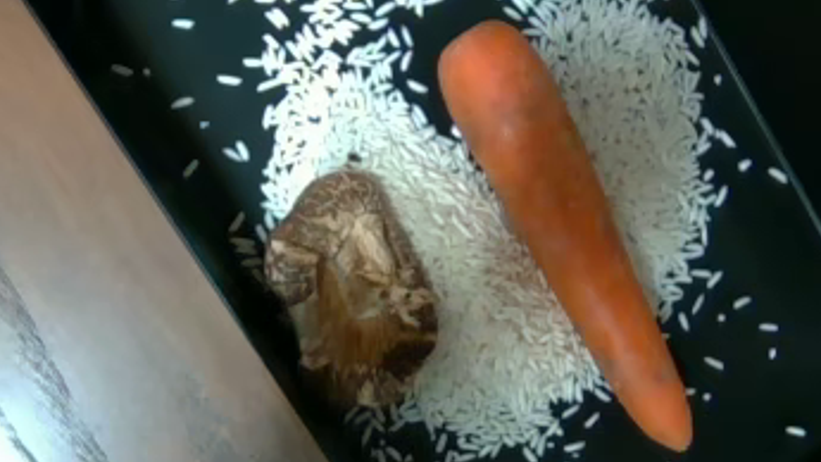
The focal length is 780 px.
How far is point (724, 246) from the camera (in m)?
0.25
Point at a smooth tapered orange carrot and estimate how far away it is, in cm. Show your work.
Location: (505, 101)
Edges: (466, 31), (690, 441)
Size in the image = √((690 − 466)² + (441 − 31)²) = 467 px
Real size ≈ 13.6 cm
Depth = focal length × real size ÷ size in the image = 780 × 13.6 ÷ 467 = 22.7 cm
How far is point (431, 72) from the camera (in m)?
0.23
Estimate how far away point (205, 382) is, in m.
0.23
